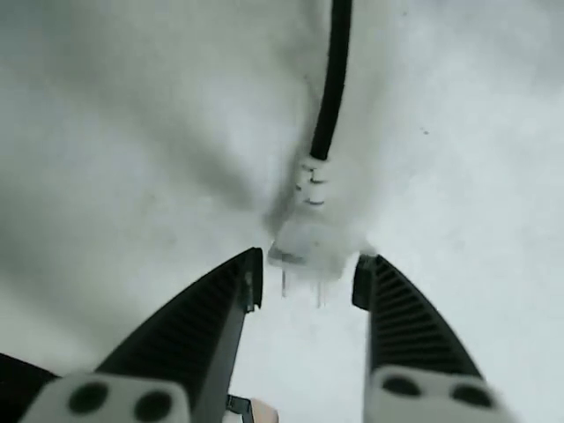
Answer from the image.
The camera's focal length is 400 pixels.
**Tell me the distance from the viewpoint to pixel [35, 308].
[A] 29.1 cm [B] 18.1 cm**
[B] 18.1 cm

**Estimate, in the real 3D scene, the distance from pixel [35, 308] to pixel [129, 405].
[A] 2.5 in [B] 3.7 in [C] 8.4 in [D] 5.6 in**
[D] 5.6 in

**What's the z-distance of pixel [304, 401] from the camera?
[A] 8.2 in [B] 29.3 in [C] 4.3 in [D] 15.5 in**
[A] 8.2 in

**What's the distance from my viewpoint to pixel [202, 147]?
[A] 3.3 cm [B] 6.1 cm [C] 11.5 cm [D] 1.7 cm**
[C] 11.5 cm

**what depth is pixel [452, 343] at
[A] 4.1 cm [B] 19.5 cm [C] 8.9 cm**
[C] 8.9 cm

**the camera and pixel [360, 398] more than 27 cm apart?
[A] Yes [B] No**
[B] No

